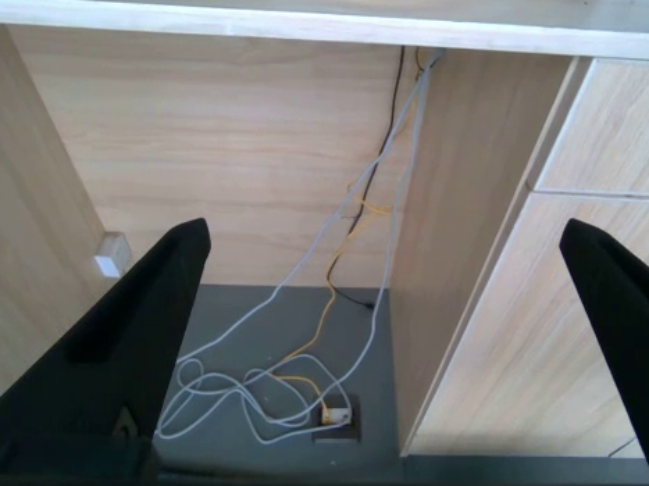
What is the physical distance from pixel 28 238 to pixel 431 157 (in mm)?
752

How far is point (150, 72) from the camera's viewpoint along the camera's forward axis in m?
0.890

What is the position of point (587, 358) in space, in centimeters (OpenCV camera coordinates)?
(36.2, 16.0, 62.2)

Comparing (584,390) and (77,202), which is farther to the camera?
(77,202)

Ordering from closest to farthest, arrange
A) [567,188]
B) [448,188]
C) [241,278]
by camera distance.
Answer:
[567,188] < [448,188] < [241,278]

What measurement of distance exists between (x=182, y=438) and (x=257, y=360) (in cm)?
23.8

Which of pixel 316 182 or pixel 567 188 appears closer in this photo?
pixel 567 188

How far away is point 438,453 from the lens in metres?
0.944

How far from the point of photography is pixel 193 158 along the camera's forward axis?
1025 millimetres

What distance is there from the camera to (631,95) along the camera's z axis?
1.086 ft

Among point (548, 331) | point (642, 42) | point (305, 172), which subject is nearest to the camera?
point (642, 42)

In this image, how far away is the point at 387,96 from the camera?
2.909 ft

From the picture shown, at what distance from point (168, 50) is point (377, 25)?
26.16 inches

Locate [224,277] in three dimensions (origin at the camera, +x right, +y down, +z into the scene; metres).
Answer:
(-0.269, 0.095, 1.314)

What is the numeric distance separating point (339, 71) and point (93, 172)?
59.1cm

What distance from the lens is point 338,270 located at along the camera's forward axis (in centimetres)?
126.4

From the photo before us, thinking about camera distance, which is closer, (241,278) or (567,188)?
(567,188)

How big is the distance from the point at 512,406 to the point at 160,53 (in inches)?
33.65

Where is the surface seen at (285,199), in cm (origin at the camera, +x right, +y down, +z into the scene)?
(-8.5, -9.9, 109.3)

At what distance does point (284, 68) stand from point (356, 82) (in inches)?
5.24

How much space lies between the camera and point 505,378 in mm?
679

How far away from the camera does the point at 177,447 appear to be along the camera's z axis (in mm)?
1069

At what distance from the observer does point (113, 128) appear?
985 millimetres
